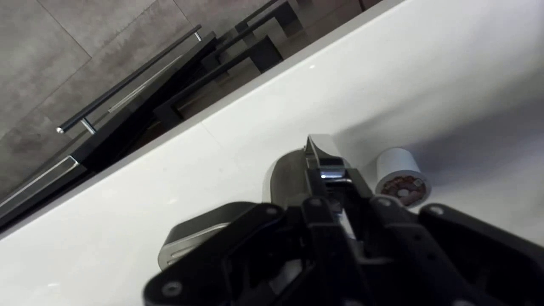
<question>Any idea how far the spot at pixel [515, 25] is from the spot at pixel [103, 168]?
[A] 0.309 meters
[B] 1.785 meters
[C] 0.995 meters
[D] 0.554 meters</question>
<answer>D</answer>
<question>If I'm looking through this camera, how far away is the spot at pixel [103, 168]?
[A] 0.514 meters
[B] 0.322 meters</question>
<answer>A</answer>
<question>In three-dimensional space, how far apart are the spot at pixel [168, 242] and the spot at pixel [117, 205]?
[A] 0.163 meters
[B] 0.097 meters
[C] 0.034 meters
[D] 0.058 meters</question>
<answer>B</answer>
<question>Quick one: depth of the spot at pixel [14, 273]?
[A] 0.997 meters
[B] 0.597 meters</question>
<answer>B</answer>
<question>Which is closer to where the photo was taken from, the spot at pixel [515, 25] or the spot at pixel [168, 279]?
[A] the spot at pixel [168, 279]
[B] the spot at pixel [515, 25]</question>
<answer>A</answer>
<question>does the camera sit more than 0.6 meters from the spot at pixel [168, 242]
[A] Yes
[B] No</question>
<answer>B</answer>
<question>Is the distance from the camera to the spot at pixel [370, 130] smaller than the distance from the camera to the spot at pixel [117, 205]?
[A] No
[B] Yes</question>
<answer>B</answer>
